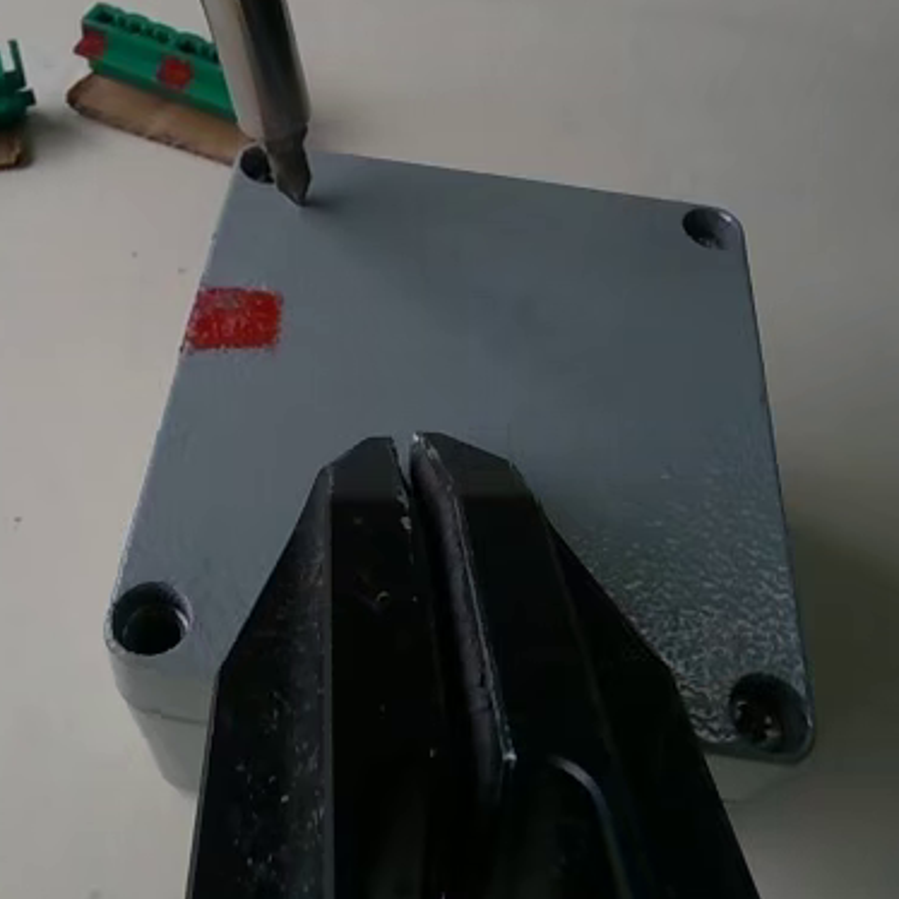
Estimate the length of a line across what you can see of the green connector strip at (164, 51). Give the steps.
Actual size ≈ 1.5 cm
Edges: (151, 90), (172, 29)
Size in the image = √((172 − 151)² + (90 − 29)²) = 65 px
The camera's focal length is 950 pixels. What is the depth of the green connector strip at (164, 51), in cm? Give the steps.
Distance = focal length × actual size / size in the image = 950 × 1.5 / 65 = 21.9 cm
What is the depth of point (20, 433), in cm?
17.4
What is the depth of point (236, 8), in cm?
10.2
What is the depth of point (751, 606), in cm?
10.4
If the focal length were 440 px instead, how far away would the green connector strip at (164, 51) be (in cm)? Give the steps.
Distance = focal length × actual size / size in the image = 440 × 1.5 / 65 = 10.2 cm
